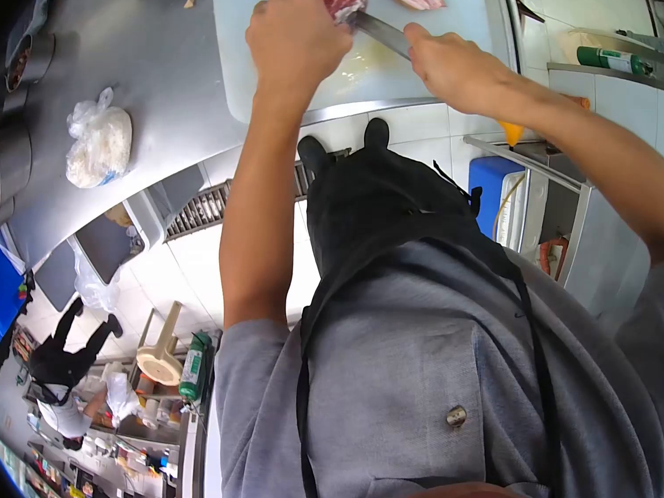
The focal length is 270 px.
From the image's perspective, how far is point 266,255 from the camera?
0.802 feet

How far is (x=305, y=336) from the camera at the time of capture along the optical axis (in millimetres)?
235

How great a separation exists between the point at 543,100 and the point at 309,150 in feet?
3.664

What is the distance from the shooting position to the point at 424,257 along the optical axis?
0.817 ft

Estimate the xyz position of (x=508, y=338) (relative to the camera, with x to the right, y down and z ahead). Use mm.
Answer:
(109, 57, 137)

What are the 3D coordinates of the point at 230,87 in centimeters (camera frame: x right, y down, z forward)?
(-13.9, -21.0, 29.3)

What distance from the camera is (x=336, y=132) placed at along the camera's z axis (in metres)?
1.138

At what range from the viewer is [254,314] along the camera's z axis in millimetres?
262

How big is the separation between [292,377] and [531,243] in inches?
55.90

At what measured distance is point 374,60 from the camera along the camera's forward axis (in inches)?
11.91

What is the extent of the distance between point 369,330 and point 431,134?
1.239m

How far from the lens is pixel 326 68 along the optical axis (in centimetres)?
18.6

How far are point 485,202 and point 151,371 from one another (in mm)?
2153

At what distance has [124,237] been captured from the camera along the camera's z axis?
27.84 inches

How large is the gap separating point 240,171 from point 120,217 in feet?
2.574

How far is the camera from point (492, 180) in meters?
1.128

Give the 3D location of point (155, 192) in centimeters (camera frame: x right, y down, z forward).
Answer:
(-60.6, -19.1, 76.7)
